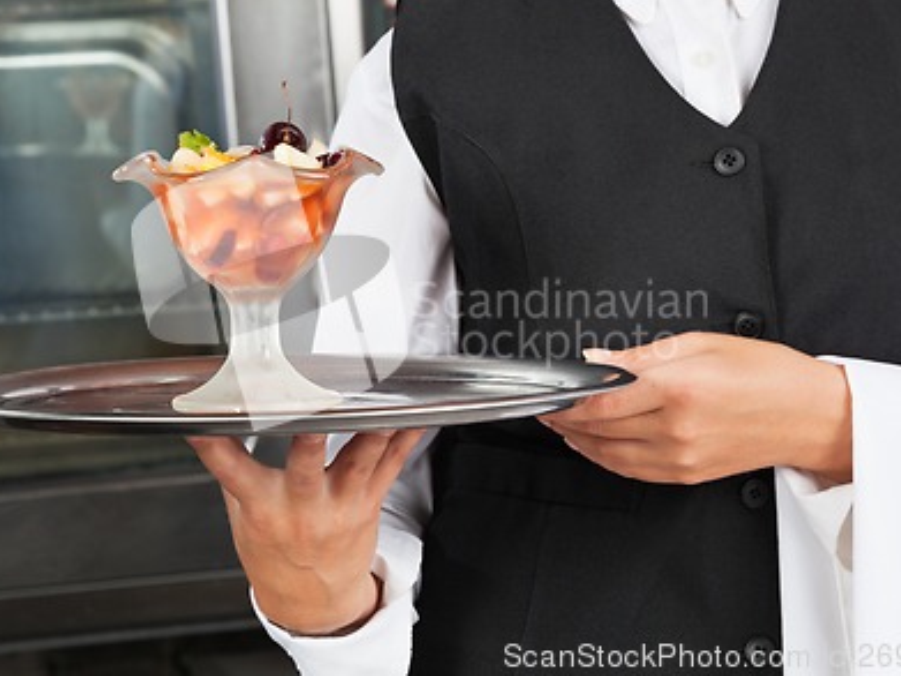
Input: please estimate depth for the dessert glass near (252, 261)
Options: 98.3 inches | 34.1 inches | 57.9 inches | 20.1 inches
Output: 57.9 inches
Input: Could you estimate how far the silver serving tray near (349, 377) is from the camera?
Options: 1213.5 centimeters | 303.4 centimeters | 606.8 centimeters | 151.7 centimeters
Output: 151.7 centimeters
